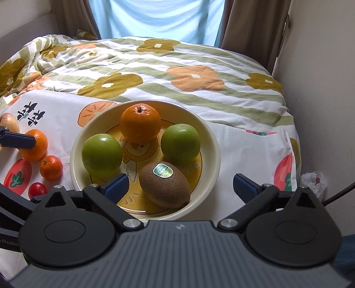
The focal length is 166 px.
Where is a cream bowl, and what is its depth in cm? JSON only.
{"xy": [213, 142], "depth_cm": 22.3}
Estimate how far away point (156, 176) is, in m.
0.170
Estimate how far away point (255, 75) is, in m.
0.849
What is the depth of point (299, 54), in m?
0.745
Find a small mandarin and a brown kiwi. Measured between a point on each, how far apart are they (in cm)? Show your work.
Small mandarin: at (51, 167), depth ≈ 17.8 cm
Brown kiwi: at (165, 188), depth ≈ 16.3 cm
Offset in the image plane ≈ 16.5 cm
Depth offset = 17.8 - 16.3 = 1.5 cm
Total distance = sqrt(offset in the image plane^2 + depth offset^2) = sqrt(16.5^2 + 1.5^2) = 16.6 cm
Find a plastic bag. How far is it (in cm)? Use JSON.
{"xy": [314, 179], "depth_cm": 51.4}
